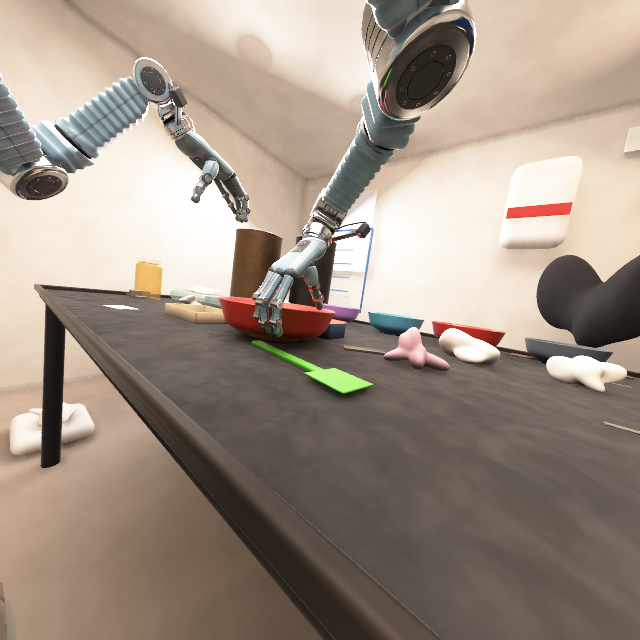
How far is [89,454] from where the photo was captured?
3.728 ft

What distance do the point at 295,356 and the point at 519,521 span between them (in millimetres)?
370

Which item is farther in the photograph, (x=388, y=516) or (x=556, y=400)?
(x=556, y=400)

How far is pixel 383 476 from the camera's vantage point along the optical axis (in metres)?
0.171

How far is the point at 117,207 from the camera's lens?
1.854m

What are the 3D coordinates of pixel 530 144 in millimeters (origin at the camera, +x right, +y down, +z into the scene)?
(1761, -1468, 1960)

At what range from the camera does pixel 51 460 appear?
103.6 cm

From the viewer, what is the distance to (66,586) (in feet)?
2.171

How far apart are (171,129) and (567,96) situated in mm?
2644

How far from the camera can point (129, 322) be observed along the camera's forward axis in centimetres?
56.9

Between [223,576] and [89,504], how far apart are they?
612 millimetres

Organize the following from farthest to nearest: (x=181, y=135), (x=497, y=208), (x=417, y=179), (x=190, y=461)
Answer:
(x=417, y=179), (x=497, y=208), (x=181, y=135), (x=190, y=461)

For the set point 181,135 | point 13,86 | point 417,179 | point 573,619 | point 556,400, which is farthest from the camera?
point 417,179

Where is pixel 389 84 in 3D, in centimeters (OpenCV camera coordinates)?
(6.9, -23.6, 23.4)

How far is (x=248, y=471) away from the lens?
0.137 meters

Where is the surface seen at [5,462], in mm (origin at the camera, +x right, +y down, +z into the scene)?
(-1381, 626, 1029)

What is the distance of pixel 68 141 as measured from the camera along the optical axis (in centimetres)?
44.3

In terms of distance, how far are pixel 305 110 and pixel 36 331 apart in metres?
2.736

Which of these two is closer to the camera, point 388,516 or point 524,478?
point 388,516

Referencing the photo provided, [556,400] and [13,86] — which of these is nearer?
[556,400]

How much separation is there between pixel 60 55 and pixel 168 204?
0.951 metres

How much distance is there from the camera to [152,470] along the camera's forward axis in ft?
3.591

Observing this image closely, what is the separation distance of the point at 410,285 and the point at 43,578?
279.8 centimetres
